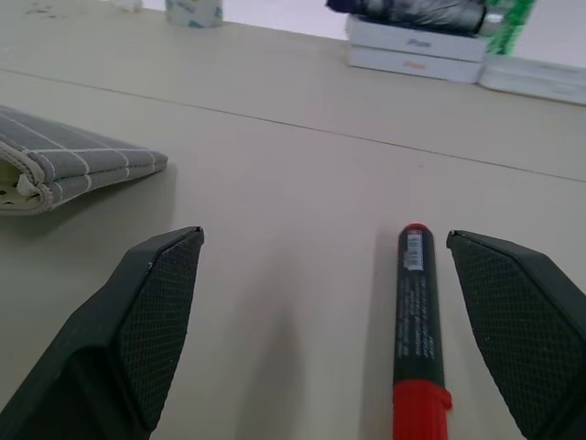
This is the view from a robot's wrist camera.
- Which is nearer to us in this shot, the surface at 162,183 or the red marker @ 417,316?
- The red marker @ 417,316
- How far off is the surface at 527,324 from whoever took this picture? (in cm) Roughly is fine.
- ~7 cm
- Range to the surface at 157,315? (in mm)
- ~70 mm
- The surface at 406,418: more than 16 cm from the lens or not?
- Nope
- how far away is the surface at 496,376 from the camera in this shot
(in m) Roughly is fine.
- ~0.08 m
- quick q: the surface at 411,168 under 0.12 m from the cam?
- Nope
